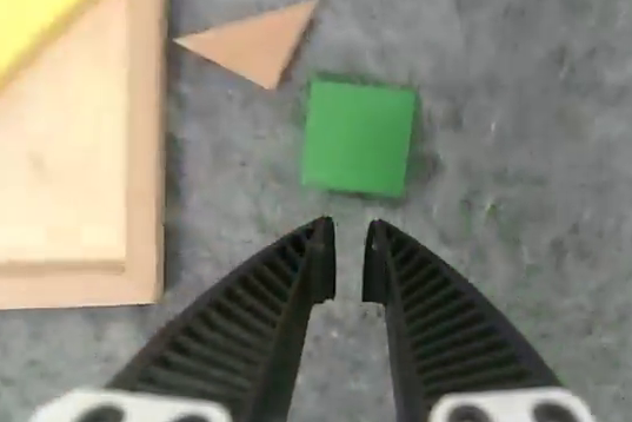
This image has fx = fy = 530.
teleop here, will the green square fit between the pads at 6 cm open? Format: JSON
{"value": true}
need distance the tan triangle at [253, 41] to the green square at [359, 136]
(Unit: cm) A rough figure will do. Format: JSON
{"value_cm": 5}
